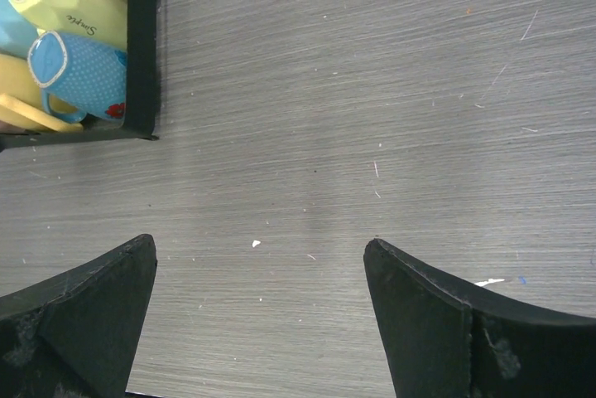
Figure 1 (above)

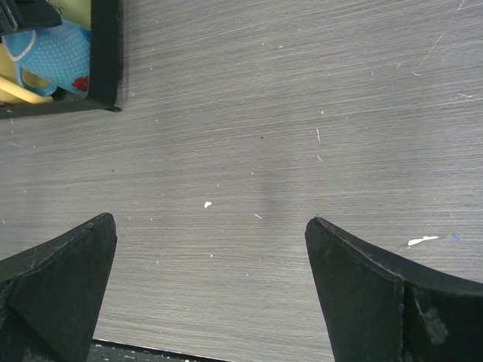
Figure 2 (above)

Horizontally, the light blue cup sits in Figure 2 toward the left.
